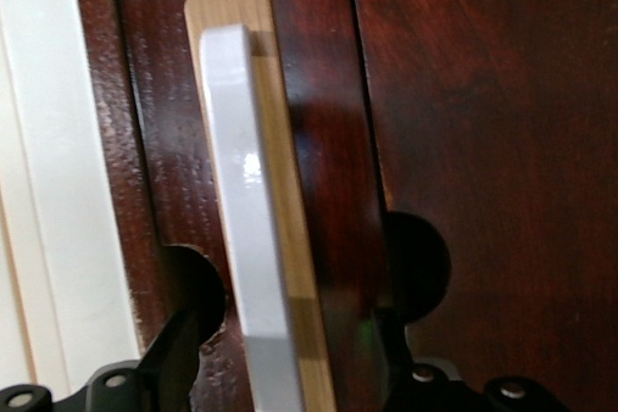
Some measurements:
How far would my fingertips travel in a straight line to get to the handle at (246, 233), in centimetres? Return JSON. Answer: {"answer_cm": 4}
